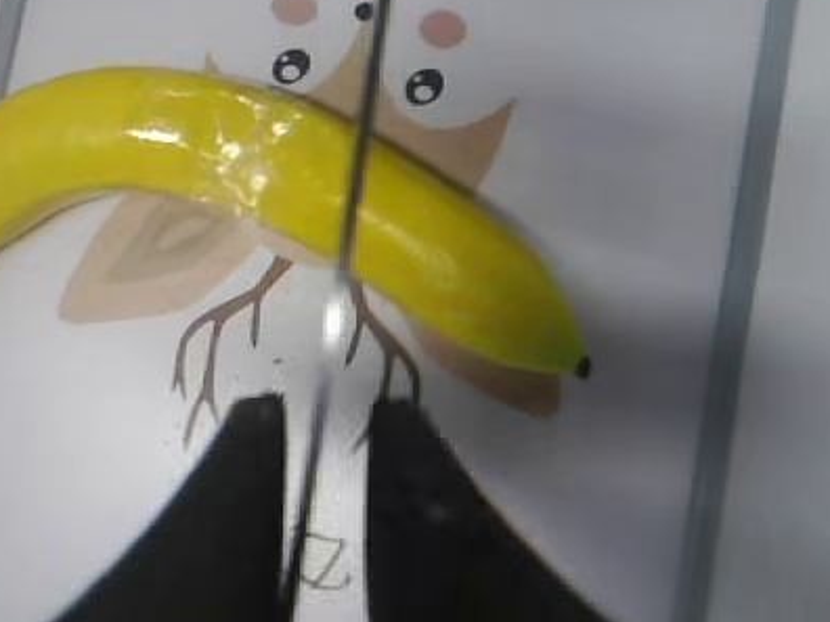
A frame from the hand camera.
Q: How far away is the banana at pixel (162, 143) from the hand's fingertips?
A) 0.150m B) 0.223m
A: A
